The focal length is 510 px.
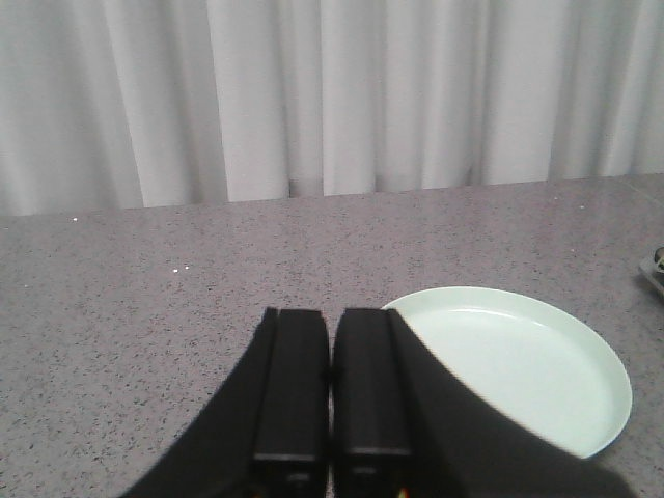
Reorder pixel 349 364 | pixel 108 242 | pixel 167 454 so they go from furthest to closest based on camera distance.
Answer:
pixel 108 242
pixel 349 364
pixel 167 454

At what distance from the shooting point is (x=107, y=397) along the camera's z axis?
371mm

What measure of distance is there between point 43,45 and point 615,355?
2.225ft

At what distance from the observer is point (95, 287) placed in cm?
51.0

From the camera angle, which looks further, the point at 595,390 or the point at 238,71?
the point at 238,71

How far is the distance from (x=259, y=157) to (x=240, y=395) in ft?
2.025

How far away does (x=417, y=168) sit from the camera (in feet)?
2.362

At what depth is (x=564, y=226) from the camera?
586mm

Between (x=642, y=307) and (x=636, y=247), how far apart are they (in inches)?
4.58

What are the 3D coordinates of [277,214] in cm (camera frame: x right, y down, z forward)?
(-7.1, -1.5, 65.2)

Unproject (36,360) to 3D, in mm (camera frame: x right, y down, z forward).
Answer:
(-238, 108, 413)

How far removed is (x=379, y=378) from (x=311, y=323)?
0.022 metres

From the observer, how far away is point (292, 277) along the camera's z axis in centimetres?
51.1

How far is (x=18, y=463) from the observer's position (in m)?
0.322

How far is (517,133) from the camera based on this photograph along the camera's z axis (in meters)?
0.695

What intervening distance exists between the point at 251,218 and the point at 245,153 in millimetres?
93

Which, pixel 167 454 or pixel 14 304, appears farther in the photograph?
pixel 14 304

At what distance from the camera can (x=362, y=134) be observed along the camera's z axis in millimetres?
683

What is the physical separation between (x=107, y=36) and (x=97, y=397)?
1.442 feet

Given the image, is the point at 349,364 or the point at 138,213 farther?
the point at 138,213

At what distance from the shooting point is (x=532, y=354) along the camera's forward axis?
0.385 metres

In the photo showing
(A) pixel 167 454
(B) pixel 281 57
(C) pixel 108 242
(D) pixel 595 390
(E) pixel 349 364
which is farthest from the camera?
(B) pixel 281 57

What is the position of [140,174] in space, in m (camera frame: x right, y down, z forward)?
(-0.254, -0.068, 0.675)
